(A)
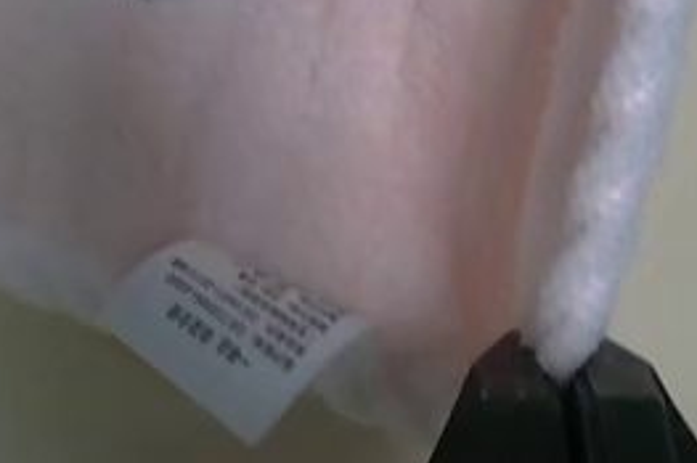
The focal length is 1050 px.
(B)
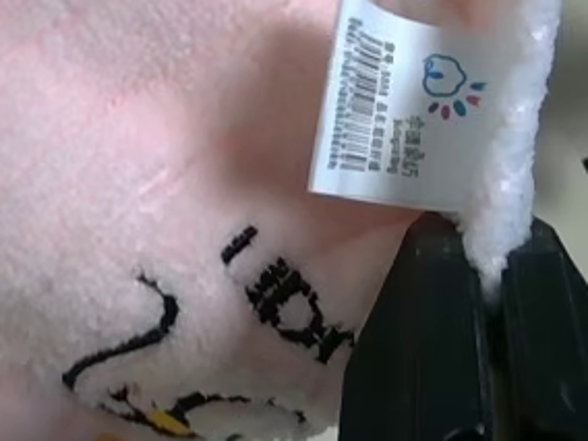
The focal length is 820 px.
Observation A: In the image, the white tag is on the left.
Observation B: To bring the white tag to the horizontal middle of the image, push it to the left.
